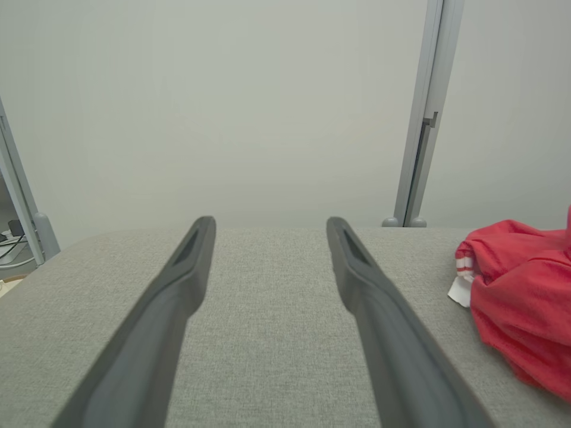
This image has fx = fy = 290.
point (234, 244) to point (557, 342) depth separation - 21.8 centimetres.
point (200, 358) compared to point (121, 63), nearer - Point (200, 358).
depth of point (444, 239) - 41.6 centimetres.
